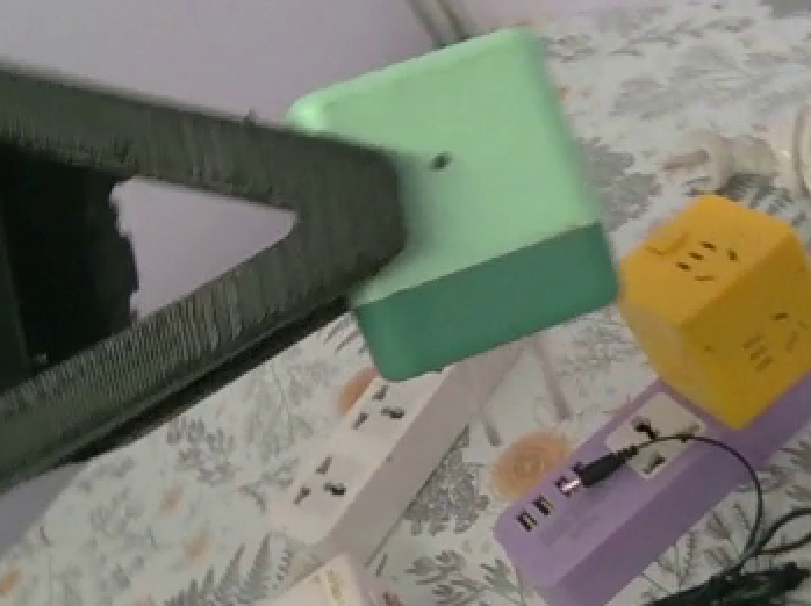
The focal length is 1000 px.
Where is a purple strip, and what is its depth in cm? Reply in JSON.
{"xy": [668, 484], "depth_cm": 39.7}
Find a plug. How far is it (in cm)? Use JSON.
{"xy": [470, 205], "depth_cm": 14.7}
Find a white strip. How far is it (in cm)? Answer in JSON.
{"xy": [400, 437], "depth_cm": 49.6}
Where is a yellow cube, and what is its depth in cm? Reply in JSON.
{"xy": [726, 298], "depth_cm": 36.1}
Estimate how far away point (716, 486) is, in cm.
41.0
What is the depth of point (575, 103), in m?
0.700
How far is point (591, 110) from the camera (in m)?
0.682
